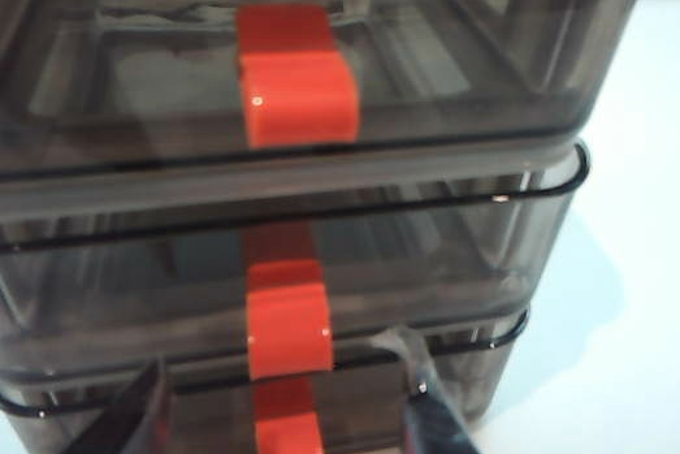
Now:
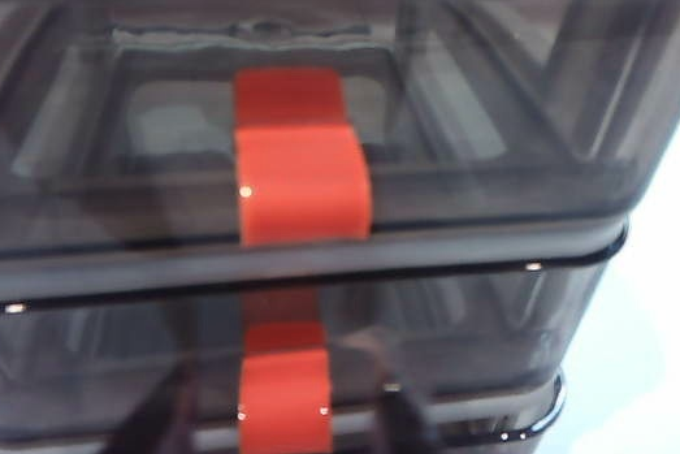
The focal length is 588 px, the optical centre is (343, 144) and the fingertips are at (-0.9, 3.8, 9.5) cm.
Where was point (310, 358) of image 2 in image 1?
[308, 282]
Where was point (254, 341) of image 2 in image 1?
[258, 268]
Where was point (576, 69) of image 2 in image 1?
[532, 7]
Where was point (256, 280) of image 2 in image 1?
[256, 203]
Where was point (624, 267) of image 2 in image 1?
[580, 224]
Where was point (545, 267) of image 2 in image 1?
[511, 198]
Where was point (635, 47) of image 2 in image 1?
out of view
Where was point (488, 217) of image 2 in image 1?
[459, 136]
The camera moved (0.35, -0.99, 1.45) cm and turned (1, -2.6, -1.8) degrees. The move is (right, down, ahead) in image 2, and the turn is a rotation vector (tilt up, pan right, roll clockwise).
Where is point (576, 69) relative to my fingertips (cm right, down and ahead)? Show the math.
Match in image 1: (532, 7)
Lens distortion: small
With the camera's turn undone = (532, 7) rotated by (-1, 2.6, 1.8) degrees = (565, 22)
Parallax in y = 22 - 69 = -47 px
Pixels from centre = 22 - 144 = -122 px
Depth = (focal length · move down - pixels from centre · move ahead) / parallax = (588 · (-0.99) - (-122) · 1.45) / (-47) = (-582.12 - (-176.9)) / (-47) = -405.22 / (-47) = 8.6 cm
Right of the camera = (x - centre x) · depth / focal length = (576 - 343) · 8.6 / 588 = 3.4 cm
Down from the camera = (y - centre y) · depth / focal length = (69 - 144) · 8.6 / 588 = -1.1 cm
Offset = (right, down, depth) - fingertips = (3.4, -1.1, 8.6) - (-0.9, 3.8, 9.5) = (4.3, -4.9, -0.9) cm
Is that point where the fingertips would close? no
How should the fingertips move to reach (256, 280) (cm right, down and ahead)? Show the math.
Match in image 1: (256, 203)
Lens distortion: small
With the camera's turn undone = (256, 203) rotated by (-1, 2.6, 1.8) degrees = (281, 211)
Parallax in y = 211 - 280 = -69 px
Pixels from centre = 211 - 144 = 67 px
Depth = (focal length · move down - pixels from centre · move ahead) / parallax = (588 · (-0.99) - 67 · 1.45) / (-69) = (-582.12 - 97.15) / (-69) = -679.27 / (-69) = 9.8 cm
Right of the camera = (x - centre x) · depth / focal length = (256 - 343) · 9.8 / 588 = -1.4 cm
Down from the camera = (y - centre y) · depth / focal length = (280 - 144) · 9.8 / 588 = 2.3 cm
Offset = (right, down, depth) - fingertips = (-1.4, 2.3, 9.8) - (-0.9, 3.8, 9.5) = (-0.5, -1.5, 0.3) cm
Is that point where the fingertips would close? maybe
